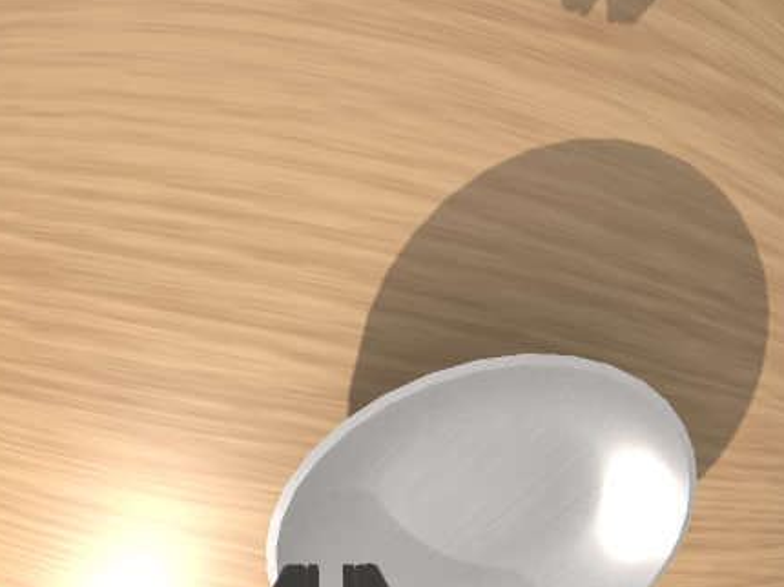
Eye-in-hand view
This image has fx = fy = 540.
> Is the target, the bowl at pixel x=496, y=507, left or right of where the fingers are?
I'd say right.
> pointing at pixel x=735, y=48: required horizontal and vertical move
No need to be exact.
That's 125 millimeters right and 129 millimeters up.
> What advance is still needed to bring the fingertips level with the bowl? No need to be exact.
Around 64 millimeters forward.
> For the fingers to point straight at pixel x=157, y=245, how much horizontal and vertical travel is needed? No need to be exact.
Move 49 millimeters left and 57 millimeters up.
